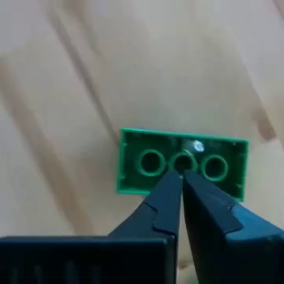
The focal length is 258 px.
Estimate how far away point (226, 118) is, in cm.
14.9
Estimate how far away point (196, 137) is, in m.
0.12
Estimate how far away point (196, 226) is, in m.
0.09
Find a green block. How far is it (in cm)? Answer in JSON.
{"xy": [184, 164], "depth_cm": 12.4}
